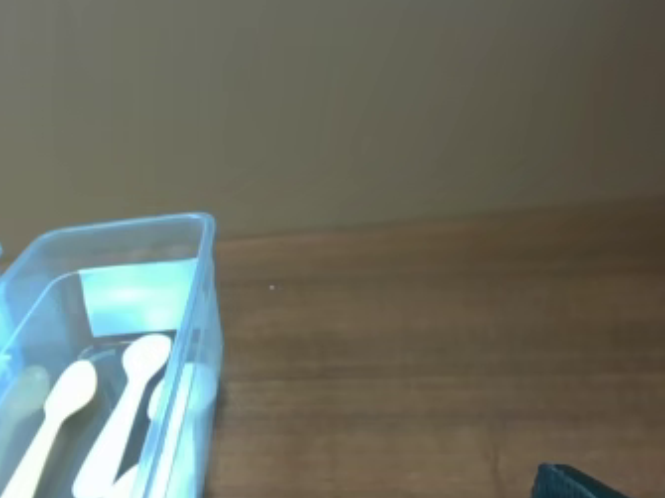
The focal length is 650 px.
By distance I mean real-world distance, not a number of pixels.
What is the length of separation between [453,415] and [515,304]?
0.131m

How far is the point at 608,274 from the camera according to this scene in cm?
51.6

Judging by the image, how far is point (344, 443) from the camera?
0.369m

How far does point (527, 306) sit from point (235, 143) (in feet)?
0.949

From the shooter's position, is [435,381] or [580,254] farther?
[580,254]

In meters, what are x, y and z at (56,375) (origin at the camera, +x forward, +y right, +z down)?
(0.435, -0.198, 0.092)

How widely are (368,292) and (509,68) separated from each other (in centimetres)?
23.0

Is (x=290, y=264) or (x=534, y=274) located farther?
(x=290, y=264)

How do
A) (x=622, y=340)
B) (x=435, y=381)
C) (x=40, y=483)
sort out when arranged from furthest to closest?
1. (x=622, y=340)
2. (x=435, y=381)
3. (x=40, y=483)

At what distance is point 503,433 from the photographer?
1.214 feet

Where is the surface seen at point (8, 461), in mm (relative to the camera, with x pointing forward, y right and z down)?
(365, -197, 131)

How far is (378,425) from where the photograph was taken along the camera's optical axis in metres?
0.381

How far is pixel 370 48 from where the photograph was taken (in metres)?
0.566

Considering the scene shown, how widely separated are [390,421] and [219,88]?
0.339 metres

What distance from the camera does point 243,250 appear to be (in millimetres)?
612

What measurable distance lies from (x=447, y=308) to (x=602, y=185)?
9.25 inches

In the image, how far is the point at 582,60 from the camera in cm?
58.1

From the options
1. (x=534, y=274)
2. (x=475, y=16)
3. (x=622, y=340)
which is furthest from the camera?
(x=475, y=16)

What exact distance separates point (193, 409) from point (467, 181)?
38.4 centimetres

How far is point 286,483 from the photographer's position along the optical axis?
0.344 meters

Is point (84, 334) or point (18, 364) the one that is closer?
point (18, 364)

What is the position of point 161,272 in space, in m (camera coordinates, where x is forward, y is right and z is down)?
(0.449, -0.123, 0.017)

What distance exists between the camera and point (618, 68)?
0.586 m
